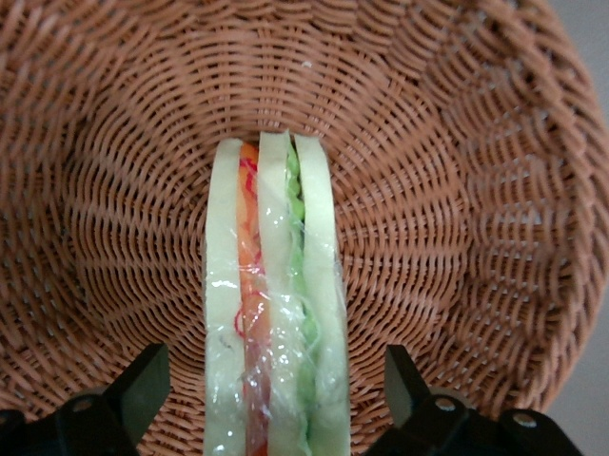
How far into the scene is point (129, 185), counting from the camera (cm)? Number only. Answer: 18.8
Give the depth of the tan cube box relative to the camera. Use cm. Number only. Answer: tan cube box not visible
Distance of point (95, 287) relative to point (87, 332) (cm)? Number only. Answer: 2.8
How far apart are the sandwich at pixel (274, 313) and point (574, 254) in real space, point to point (cm)? Number only. Answer: 12.2
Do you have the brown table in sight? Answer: no
